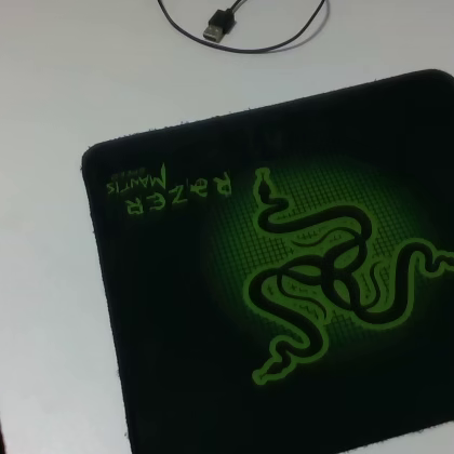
Q1. For this frame, decide whether the end effector is aligned with the USB plug at (221,24) to within 3cm.
A1. no

Q2. How far forward, along the gripper's axis, is the USB plug at (221,24) from the tips of the jaws in centimetres?
A2. 44.3

